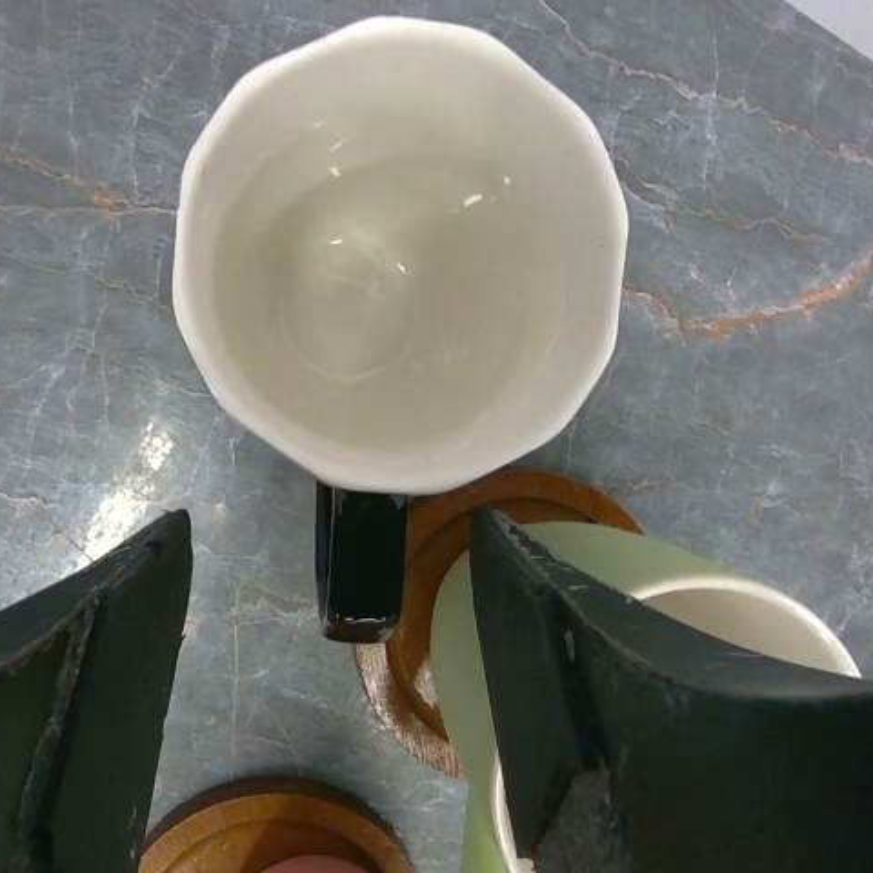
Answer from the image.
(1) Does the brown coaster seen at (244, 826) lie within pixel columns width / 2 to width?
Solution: no
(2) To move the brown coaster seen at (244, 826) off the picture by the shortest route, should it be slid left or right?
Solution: left
